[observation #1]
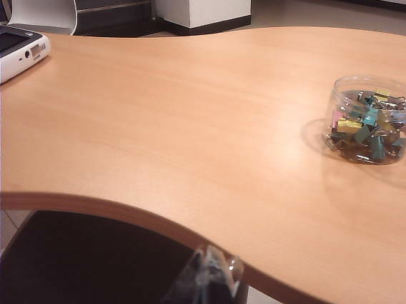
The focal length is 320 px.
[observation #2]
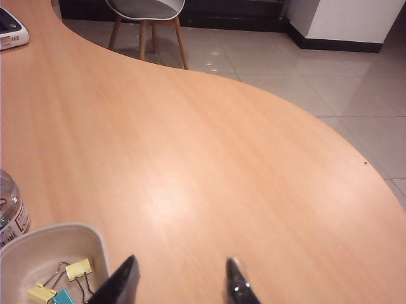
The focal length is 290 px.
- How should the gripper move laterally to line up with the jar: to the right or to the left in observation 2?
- Left
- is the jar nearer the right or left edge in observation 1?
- Right
